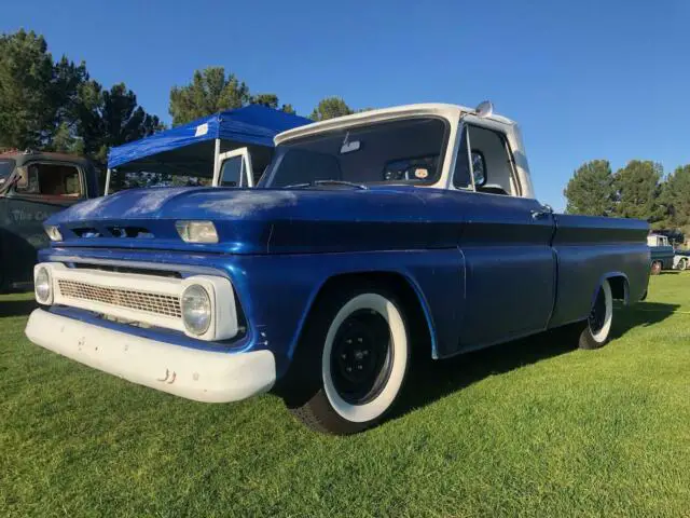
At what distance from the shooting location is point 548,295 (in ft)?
12.4

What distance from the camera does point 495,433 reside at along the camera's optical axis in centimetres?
264

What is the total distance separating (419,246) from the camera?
9.42 ft

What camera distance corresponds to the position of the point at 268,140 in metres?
9.79

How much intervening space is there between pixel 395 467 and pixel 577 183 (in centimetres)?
6075

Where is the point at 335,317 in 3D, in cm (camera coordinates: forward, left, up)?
(247, 4, -27)

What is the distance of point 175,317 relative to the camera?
234 centimetres

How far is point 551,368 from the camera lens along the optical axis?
402 centimetres

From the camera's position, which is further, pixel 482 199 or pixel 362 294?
pixel 482 199

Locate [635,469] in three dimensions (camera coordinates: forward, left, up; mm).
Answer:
(2240, -1214, -881)

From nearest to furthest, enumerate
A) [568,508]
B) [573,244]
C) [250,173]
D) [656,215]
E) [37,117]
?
[568,508]
[573,244]
[250,173]
[37,117]
[656,215]

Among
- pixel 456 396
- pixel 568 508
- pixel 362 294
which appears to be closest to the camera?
pixel 568 508

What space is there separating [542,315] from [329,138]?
1984 mm

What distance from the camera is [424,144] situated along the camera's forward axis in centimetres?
360

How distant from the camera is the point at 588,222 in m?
4.41

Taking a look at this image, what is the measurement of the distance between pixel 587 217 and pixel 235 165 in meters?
3.47

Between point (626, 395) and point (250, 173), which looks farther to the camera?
point (250, 173)

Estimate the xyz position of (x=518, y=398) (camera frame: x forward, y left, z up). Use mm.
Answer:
(3180, -1026, -828)

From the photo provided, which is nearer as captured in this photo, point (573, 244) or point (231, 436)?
point (231, 436)

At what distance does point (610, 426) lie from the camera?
2725mm

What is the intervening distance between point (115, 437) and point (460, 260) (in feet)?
6.64

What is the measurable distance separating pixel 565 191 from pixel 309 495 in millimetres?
62460

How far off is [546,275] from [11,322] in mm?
5700
